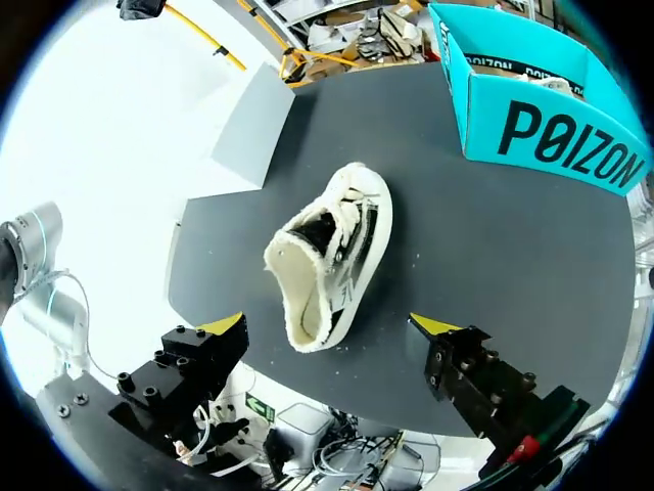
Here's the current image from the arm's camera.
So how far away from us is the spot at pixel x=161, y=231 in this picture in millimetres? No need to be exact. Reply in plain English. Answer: From where the picture was taken, the spot at pixel x=161, y=231 is about 1088 mm away.
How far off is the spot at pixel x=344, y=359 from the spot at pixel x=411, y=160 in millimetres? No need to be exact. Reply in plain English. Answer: The direct distance between the spot at pixel x=411, y=160 and the spot at pixel x=344, y=359 works out to 310 mm.
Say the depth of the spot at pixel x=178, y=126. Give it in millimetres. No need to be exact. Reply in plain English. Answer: From the viewpoint of this photo, the spot at pixel x=178, y=126 is 1107 mm away.
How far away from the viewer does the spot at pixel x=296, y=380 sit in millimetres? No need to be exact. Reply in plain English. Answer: The spot at pixel x=296, y=380 has a depth from the camera of 298 mm.
